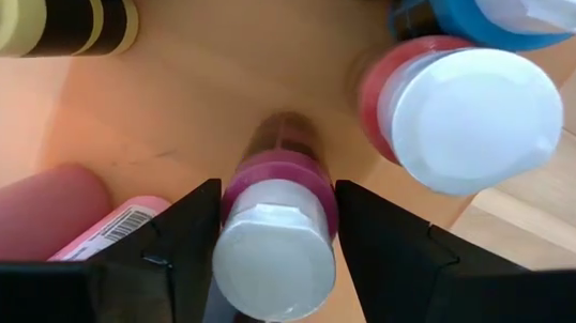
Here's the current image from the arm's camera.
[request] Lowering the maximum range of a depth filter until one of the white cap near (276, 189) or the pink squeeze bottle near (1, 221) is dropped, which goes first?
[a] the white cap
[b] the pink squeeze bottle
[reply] b
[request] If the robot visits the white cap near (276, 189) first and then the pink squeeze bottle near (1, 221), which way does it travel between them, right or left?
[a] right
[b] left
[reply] b
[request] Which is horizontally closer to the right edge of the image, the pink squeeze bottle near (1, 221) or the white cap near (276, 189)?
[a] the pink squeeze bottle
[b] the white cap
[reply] b
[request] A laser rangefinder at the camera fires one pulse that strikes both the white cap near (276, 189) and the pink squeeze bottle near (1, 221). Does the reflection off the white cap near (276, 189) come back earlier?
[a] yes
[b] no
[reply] a
